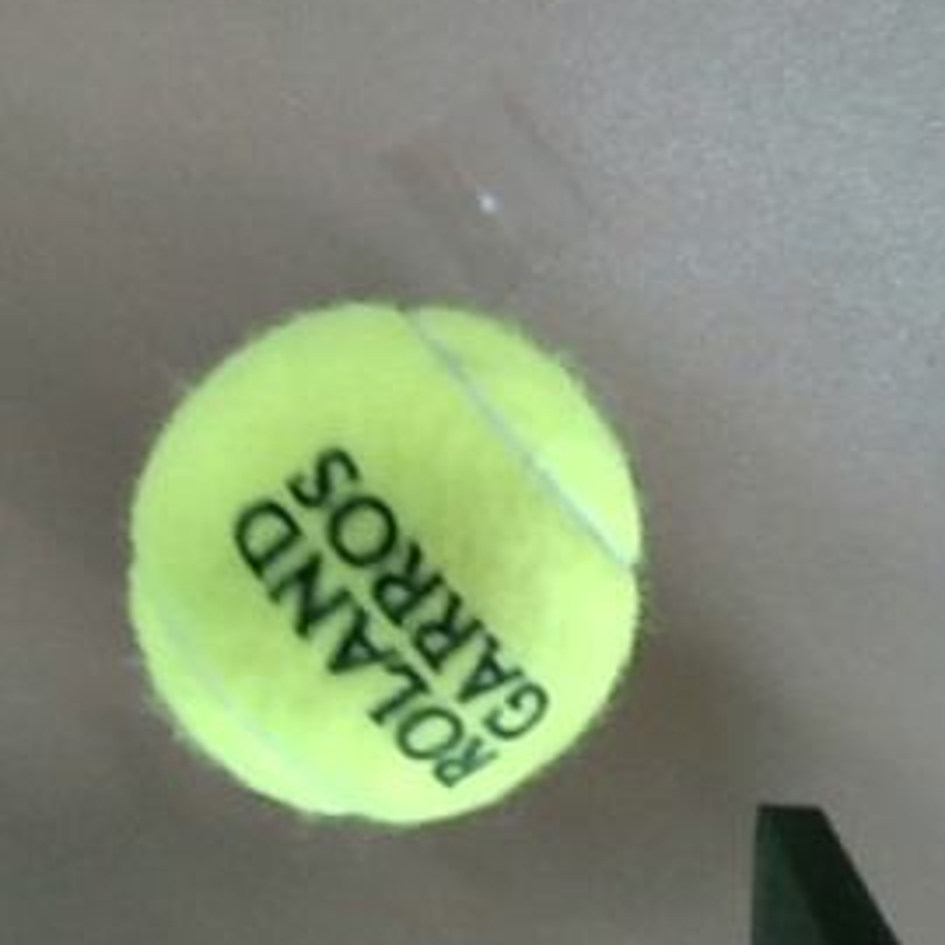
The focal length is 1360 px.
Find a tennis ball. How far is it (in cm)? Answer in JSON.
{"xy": [383, 516], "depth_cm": 15.4}
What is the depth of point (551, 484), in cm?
16.2
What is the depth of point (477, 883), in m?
0.218
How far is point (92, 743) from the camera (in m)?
0.225
